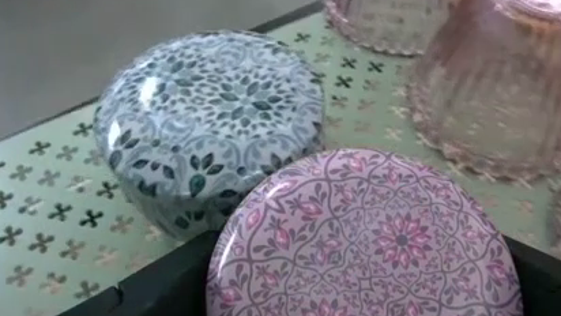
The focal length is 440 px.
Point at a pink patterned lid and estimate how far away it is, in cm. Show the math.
Pixel: (366, 281)
Edge pixels: (207, 281), (518, 281)
Size in the image = 518 − 207 = 311 px
Physical size ≈ 5.9 cm
Distance = focal length × physical size ÷ size in the image = 440 × 5.9 ÷ 311 = 8.3 cm
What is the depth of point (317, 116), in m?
0.110
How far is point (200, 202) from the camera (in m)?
0.100
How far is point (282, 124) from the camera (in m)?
0.106
